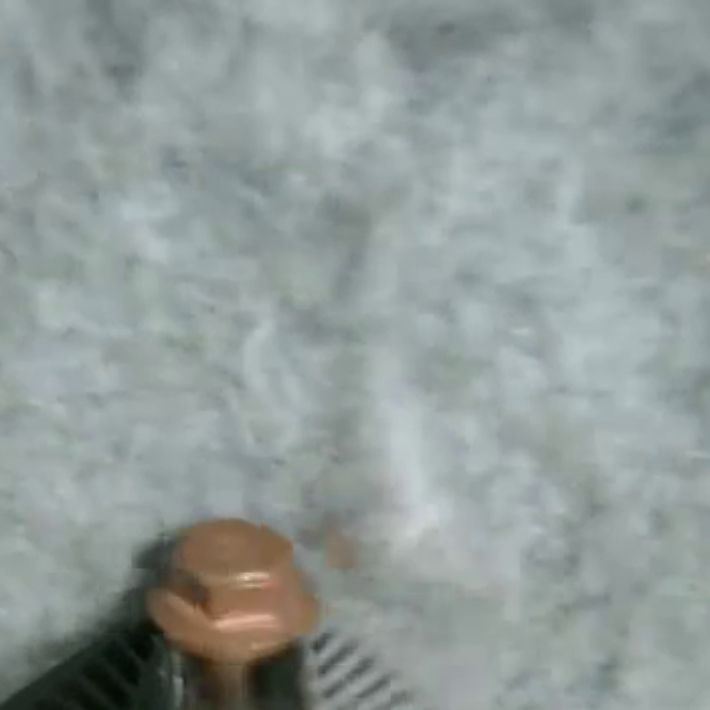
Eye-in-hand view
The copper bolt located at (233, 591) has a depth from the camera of 0.110 meters.
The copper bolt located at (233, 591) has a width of 0.019 meters.
